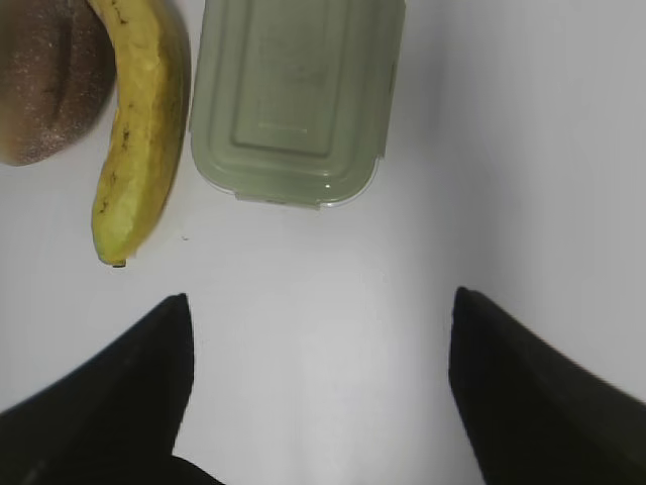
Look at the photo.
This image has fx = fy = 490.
Estimate how far from the lens point x=20, y=358 is. (Unit: millimeters) -> 338 mm
What's the distance between point x=564, y=253 and point x=221, y=341? (Unit: millimeters) -> 222 mm
camera to point x=564, y=253 distance pls
(Unit: millimeters) -> 302 mm
